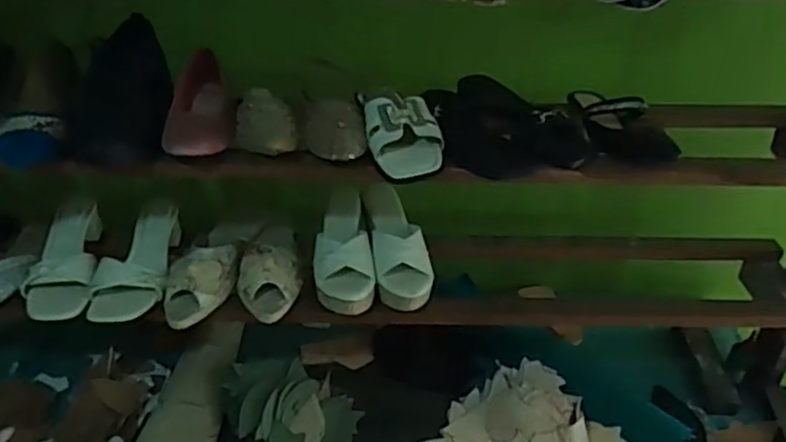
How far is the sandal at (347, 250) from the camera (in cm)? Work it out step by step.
Opposite edges: (335, 188), (353, 315)
Actual size ≈ 18.7 cm
Size in the image = √((353 − 335)² + (315 − 188)²) = 128 px
Focal length ≈ 690 px
Distance from the camera = focal length × actual size ÷ size in the image = 690 × 18.7 ÷ 128 = 100.8 cm
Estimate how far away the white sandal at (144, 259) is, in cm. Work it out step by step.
Opposite edges: (156, 200), (116, 322)
Actual size ≈ 18.7 cm
Size in the image = √((156 − 116)² + (322 − 200)²) = 128 px
Distance from the camera = focal length × actual size ÷ size in the image = 690 × 18.7 ÷ 128 = 100.8 cm
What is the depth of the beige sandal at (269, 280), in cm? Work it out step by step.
Opposite edges: (270, 225), (269, 323)
Actual size ≈ 14.4 cm
Size in the image = √((270 − 269)² + (323 − 225)²) = 98 px
Distance from the camera = focal length × actual size ÷ size in the image = 690 × 14.4 ÷ 98 = 101.4 cm
